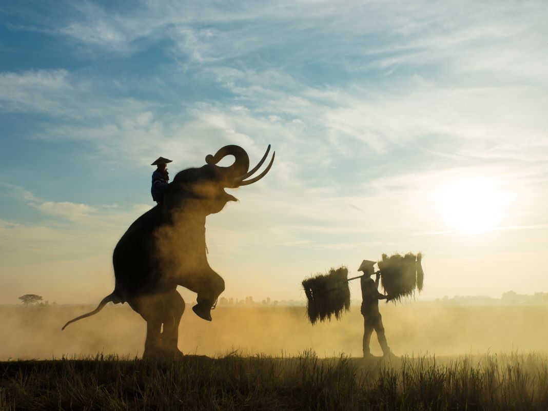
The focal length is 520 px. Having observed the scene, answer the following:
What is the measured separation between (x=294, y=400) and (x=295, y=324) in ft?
175

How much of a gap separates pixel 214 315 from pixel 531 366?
215 feet

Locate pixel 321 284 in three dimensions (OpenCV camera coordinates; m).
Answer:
(1.23, 2.02, 13.49)

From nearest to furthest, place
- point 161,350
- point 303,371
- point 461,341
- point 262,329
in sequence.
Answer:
1. point 303,371
2. point 161,350
3. point 461,341
4. point 262,329

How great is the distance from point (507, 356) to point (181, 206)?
663 centimetres

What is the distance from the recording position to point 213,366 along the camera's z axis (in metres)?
7.17

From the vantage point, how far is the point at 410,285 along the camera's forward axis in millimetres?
13291

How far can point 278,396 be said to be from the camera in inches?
235

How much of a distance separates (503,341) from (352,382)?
34.4 metres

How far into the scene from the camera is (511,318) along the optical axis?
67.4 m

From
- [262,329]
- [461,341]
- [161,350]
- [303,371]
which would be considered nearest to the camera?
[303,371]

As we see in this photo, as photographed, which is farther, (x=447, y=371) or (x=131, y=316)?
(x=131, y=316)

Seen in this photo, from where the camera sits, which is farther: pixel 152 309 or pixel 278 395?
pixel 152 309

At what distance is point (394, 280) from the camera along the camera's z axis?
13238 millimetres

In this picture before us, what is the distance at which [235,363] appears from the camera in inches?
277

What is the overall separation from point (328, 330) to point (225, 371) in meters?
42.9

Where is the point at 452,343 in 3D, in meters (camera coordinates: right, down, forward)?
(12.22, 9.43, 36.14)

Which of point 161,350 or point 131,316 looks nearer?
point 161,350

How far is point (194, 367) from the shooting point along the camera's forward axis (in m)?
7.00

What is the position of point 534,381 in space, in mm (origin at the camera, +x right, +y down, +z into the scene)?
(3357, 2267, 6801)

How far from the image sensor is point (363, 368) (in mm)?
9742

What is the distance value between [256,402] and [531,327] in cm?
5292

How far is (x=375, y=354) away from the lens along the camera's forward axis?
26776 millimetres
